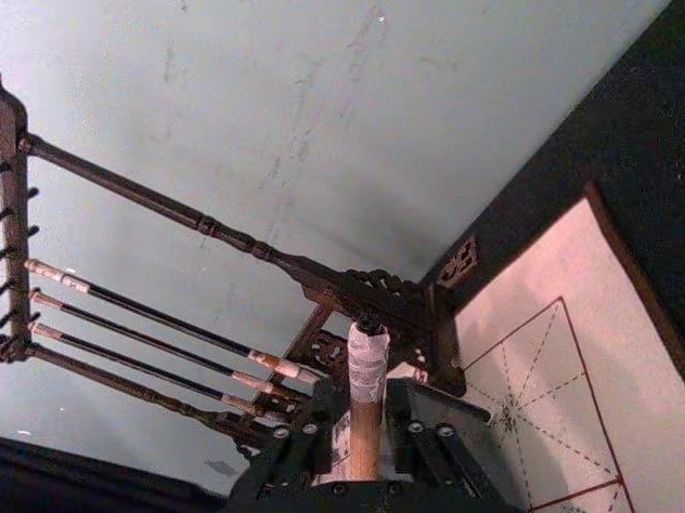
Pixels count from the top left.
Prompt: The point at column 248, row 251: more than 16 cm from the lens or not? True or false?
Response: True

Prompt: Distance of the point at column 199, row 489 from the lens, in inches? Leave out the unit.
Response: 37.4

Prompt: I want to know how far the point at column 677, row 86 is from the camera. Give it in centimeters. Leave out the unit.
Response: 22.7

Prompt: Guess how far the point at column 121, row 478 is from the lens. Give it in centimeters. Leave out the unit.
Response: 90.6

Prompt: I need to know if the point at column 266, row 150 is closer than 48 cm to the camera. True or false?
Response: True

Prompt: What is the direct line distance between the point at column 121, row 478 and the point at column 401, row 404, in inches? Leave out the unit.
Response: 39.4

